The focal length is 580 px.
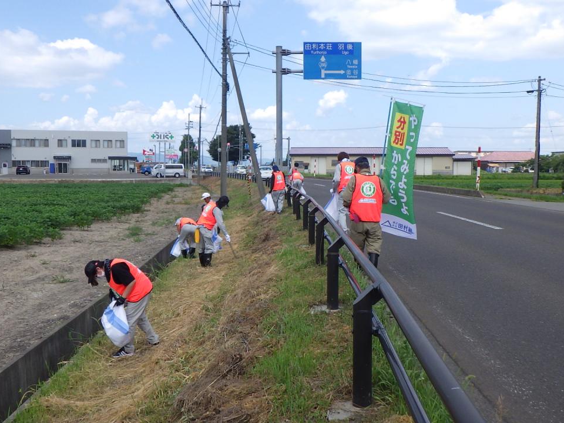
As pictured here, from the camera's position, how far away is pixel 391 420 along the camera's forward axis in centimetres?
319

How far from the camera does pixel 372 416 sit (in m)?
3.31

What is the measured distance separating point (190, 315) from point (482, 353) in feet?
14.6

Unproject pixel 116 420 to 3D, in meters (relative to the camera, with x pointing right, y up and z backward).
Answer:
(-1.40, -1.76, -4.85)

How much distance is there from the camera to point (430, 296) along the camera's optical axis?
6872mm

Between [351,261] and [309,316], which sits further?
[351,261]

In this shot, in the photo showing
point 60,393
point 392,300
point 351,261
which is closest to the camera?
point 392,300

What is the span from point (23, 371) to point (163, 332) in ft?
7.01

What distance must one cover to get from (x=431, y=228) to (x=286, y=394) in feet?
32.8

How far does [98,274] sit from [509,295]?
481cm

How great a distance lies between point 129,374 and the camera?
6395 mm

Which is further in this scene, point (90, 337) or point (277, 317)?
point (90, 337)

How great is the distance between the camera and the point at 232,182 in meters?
48.0

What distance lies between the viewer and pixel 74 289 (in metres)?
9.98

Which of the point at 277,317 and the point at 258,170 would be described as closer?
the point at 277,317

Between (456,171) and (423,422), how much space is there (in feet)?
264

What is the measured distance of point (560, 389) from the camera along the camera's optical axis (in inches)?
162

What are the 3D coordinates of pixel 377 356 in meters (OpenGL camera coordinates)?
(0.67, -1.01, -4.05)

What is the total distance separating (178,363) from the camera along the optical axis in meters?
5.93

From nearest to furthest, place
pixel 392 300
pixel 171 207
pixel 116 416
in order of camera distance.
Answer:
pixel 392 300 < pixel 116 416 < pixel 171 207

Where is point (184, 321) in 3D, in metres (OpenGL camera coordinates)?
(-1.36, -1.53, -8.04)

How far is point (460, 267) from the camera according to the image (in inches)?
336

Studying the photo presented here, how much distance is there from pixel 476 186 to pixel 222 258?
20125mm
